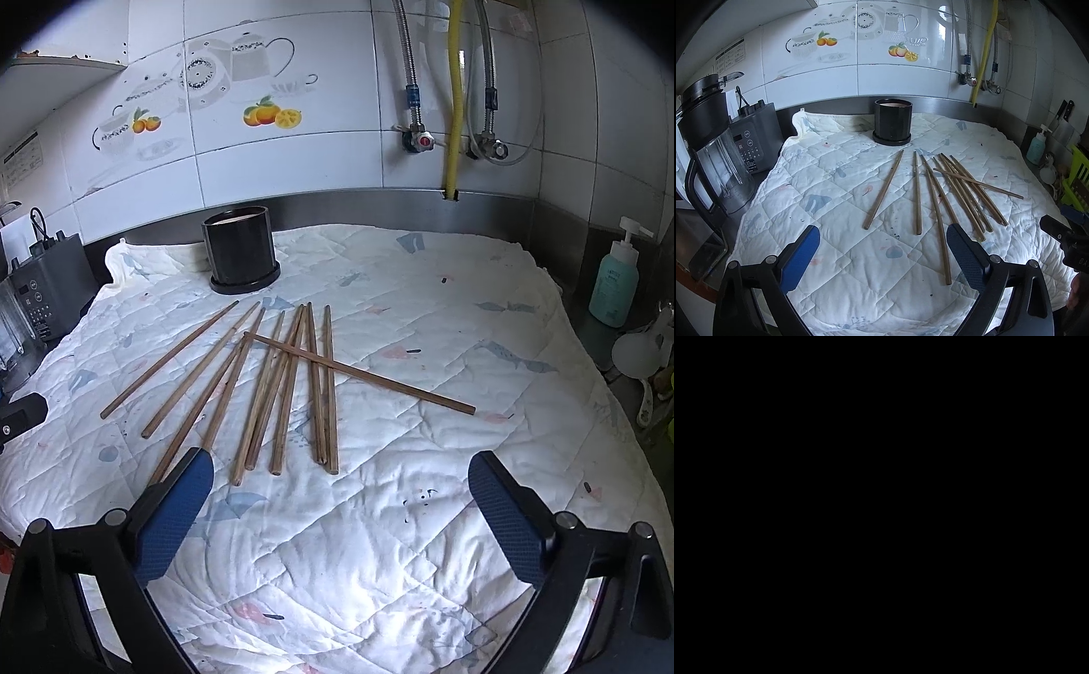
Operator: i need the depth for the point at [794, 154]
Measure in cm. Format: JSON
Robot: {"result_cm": 38.6}
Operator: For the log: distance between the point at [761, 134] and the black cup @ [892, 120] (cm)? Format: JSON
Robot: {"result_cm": 33.5}
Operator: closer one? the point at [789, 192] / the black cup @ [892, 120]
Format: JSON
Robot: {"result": "point at [789, 192]"}
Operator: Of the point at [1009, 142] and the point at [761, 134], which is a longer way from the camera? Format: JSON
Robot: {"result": "point at [1009, 142]"}
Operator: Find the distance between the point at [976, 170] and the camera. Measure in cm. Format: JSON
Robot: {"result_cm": 34.1}
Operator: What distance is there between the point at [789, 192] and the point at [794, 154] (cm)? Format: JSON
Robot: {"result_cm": 15.5}
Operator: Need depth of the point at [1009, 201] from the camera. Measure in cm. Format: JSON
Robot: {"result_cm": 25.8}
